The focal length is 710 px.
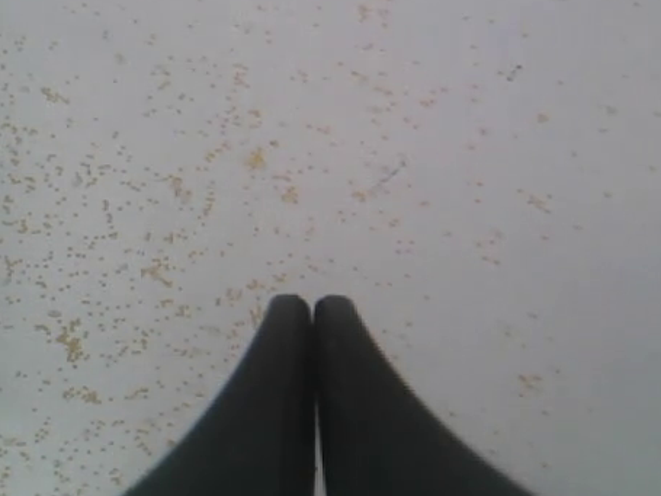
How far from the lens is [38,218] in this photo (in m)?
0.313

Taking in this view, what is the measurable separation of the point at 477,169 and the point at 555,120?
0.036 metres

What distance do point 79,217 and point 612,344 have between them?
0.739ft

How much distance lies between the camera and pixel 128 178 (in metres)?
0.308

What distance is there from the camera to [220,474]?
7.2 cm

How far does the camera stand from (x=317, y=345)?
0.105 meters

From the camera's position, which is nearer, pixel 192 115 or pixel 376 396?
pixel 376 396

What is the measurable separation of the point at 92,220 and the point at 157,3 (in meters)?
0.099

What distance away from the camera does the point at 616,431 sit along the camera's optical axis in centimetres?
28.9

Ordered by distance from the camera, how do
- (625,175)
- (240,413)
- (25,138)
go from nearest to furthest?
(240,413) < (625,175) < (25,138)

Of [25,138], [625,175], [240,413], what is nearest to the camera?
[240,413]

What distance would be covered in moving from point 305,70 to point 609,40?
12.1 cm

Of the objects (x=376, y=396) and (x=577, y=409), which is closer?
(x=376, y=396)

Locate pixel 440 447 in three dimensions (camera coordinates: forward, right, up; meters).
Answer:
(0.082, 0.012, -0.022)

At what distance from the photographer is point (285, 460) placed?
76mm

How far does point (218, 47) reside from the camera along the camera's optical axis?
0.992 ft

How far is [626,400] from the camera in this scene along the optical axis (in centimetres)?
28.9

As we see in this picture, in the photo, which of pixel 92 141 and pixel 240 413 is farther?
pixel 92 141

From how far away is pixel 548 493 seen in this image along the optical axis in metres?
0.293

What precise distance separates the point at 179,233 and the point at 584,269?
16.6 cm

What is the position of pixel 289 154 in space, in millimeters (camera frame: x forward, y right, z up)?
(300, -17, 39)

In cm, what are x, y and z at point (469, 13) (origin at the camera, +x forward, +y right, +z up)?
(28.9, 5.7, 9.6)

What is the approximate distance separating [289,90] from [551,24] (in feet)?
0.358
